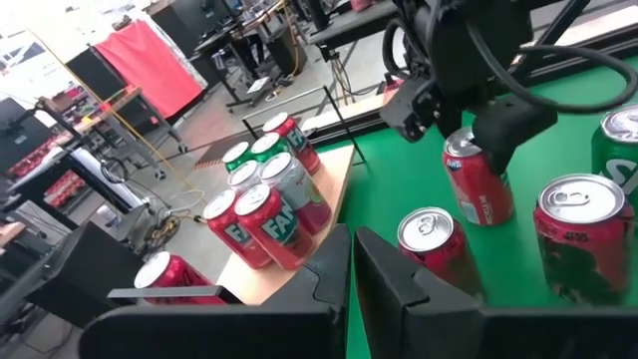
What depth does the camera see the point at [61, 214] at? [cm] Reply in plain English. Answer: From the viewpoint of this photo, the point at [61, 214] is 273 centimetres away.
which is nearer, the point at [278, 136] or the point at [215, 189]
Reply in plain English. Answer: Of the point at [278, 136] and the point at [215, 189], the shallower in depth is the point at [278, 136].
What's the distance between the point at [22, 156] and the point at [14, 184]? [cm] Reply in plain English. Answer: Straight-line distance, the point at [22, 156] to the point at [14, 184]: 24 centimetres.
